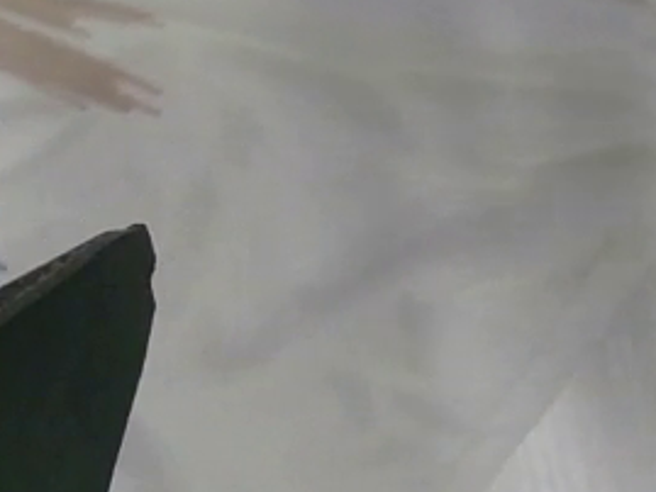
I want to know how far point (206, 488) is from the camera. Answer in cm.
About 28.8 centimeters.

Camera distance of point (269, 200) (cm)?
It's 27.1 centimeters away.

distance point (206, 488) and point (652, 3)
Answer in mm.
The distance is about 168 millimeters.

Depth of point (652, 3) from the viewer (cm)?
That's 23.7 centimeters.

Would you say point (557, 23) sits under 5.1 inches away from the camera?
No.

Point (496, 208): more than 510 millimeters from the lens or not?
No.

